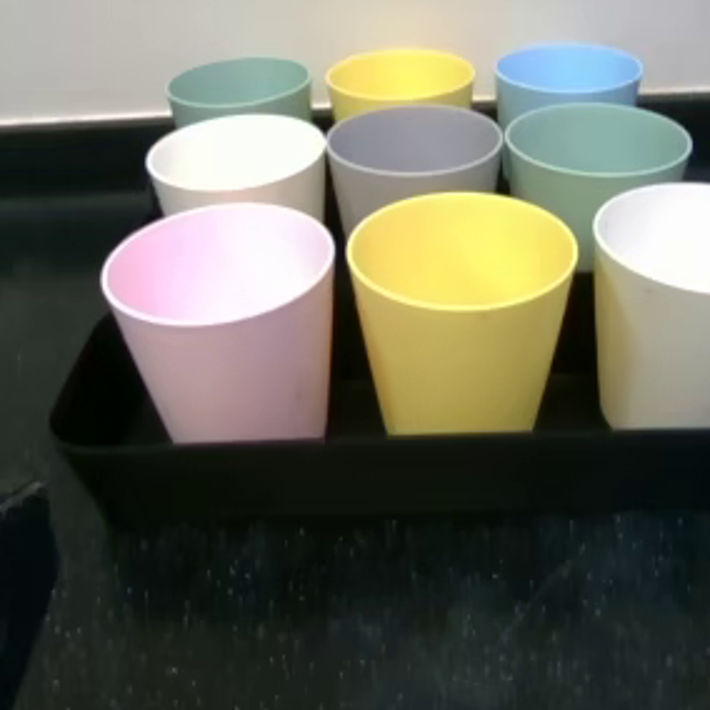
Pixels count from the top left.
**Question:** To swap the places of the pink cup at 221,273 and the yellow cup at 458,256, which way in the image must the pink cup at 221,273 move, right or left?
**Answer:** Right.

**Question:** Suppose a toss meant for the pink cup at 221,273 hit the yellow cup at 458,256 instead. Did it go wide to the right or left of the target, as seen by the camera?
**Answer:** Right.

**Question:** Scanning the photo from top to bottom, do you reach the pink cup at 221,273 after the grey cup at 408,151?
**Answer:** Yes.

